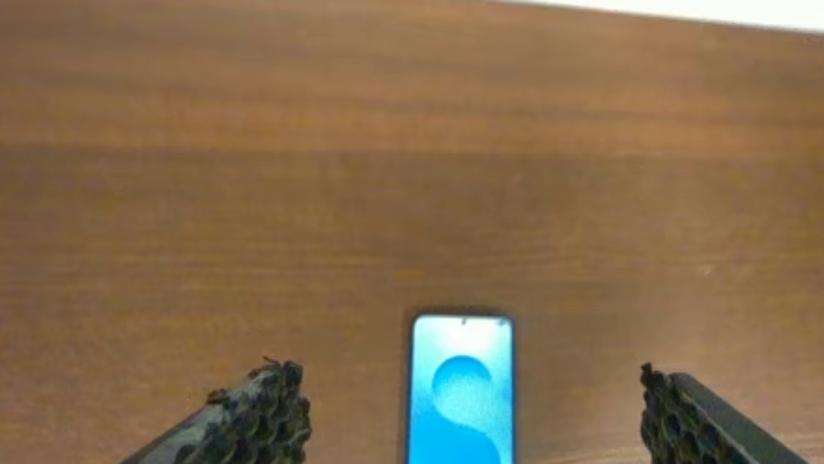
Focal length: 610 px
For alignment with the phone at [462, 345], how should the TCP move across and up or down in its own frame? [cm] 1.7 cm to the left, then 22.2 cm down
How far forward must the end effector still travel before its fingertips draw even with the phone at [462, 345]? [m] 0.271 m
